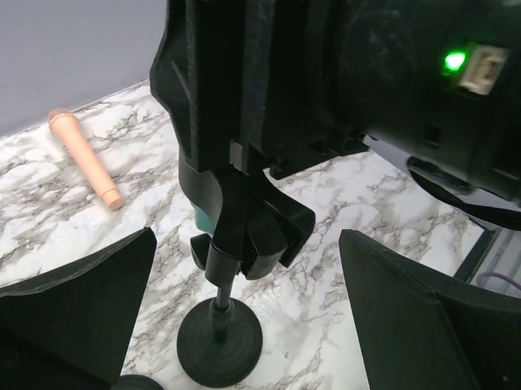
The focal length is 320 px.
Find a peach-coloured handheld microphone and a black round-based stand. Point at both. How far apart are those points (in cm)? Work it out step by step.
Peach-coloured handheld microphone: pixel (63, 125), depth ≈ 54.7 cm
Black round-based stand: pixel (220, 337), depth ≈ 38.4 cm
Gap in the image plane ≈ 41.6 cm
Depth gap = 54.7 - 38.4 = 16.3 cm
Straight-line distance = √(gap in the image plane² + depth gap²) = √(41.6² + 16.3²) = 44.7 cm
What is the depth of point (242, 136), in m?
0.094
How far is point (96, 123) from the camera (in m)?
0.614
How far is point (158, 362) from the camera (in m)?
0.392
